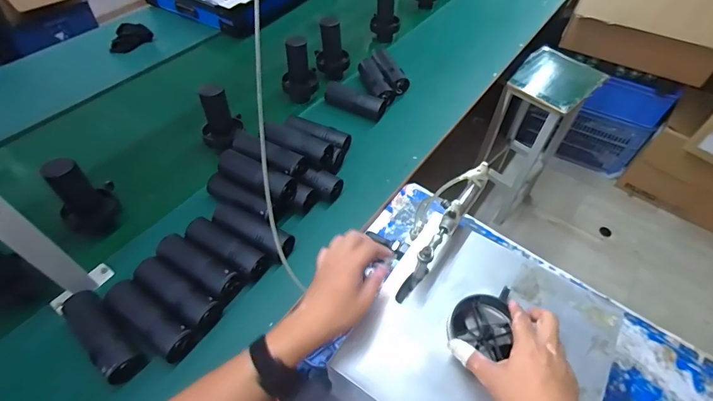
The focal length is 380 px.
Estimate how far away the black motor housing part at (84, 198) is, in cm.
71.3
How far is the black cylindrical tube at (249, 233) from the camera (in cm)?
73.7
